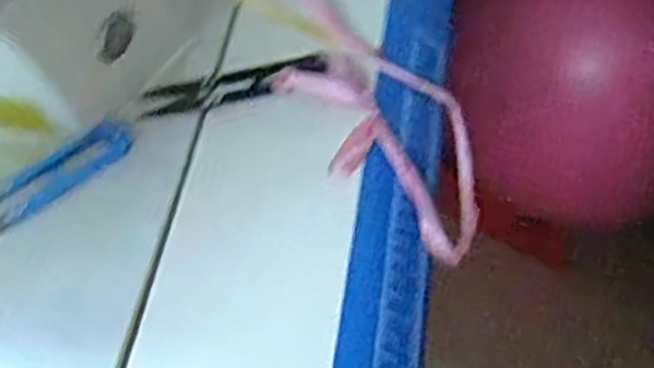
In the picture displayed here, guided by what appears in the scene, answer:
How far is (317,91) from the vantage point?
41.7 cm

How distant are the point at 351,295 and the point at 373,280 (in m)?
0.014

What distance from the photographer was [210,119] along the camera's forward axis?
1.369 ft

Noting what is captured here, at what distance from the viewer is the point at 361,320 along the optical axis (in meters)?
0.365

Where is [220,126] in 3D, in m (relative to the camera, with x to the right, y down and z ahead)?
(-0.056, -0.030, 0.415)

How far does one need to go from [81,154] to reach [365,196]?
14.3 centimetres

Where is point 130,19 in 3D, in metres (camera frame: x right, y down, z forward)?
(-0.094, -0.080, 0.383)

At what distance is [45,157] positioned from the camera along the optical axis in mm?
399

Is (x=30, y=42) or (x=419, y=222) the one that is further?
(x=419, y=222)

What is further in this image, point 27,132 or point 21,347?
point 27,132

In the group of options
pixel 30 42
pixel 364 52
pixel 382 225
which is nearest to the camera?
pixel 30 42

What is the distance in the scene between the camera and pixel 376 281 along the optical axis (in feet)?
1.233

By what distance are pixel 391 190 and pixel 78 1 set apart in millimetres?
171

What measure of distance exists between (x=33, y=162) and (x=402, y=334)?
198 millimetres

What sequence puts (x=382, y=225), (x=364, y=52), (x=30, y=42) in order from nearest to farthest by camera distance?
(x=30, y=42)
(x=382, y=225)
(x=364, y=52)

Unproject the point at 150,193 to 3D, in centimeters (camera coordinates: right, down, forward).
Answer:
(-8.6, 0.5, 39.2)

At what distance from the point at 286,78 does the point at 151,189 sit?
0.092 m

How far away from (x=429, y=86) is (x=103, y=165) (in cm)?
17.8

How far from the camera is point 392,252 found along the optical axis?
0.385 metres

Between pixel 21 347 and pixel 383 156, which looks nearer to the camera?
pixel 21 347

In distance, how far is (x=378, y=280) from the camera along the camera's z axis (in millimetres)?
376

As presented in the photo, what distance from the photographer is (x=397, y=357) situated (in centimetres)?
36.0

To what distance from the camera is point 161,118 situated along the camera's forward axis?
0.420 m
